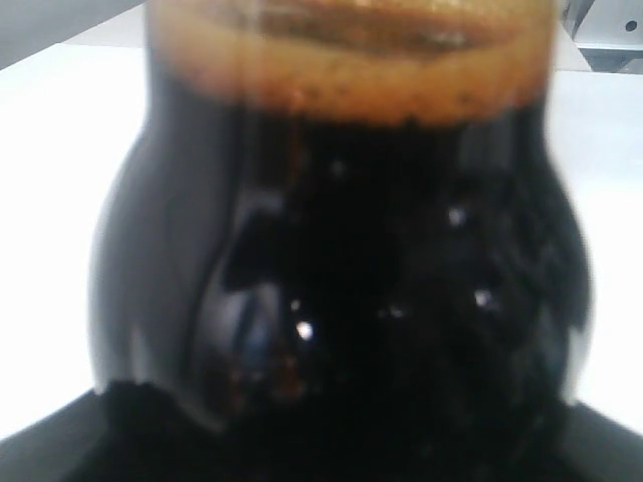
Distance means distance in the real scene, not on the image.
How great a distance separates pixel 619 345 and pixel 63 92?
1.773ft

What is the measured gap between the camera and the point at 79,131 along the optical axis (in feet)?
1.471

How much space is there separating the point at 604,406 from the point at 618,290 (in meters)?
0.081

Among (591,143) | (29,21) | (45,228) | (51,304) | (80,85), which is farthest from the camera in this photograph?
(29,21)

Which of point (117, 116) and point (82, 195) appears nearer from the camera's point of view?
point (82, 195)

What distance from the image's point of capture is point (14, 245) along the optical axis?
316mm

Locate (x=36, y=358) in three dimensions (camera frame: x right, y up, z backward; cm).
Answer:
(-13.9, -6.9, -24.6)

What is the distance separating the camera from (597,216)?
33.1cm

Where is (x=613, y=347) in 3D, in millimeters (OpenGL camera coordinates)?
(142, -63, -242)

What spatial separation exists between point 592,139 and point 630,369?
24.5 cm

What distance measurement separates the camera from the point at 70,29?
43.29 inches

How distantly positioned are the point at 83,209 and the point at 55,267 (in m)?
0.060

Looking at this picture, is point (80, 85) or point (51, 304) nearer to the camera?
point (51, 304)

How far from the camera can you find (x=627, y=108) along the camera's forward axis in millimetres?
460

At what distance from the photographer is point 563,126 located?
1.442 feet

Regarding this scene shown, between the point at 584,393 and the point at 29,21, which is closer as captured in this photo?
the point at 584,393

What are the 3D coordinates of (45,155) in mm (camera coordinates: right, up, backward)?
(-227, 53, -413)

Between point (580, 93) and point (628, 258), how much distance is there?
0.257 metres

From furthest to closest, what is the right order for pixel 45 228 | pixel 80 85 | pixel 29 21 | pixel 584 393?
pixel 29 21 > pixel 80 85 > pixel 45 228 > pixel 584 393

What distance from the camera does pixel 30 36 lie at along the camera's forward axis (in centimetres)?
99.5

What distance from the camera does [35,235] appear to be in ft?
1.063

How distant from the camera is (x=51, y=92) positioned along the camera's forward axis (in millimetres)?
529

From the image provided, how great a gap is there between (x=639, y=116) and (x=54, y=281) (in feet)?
1.580
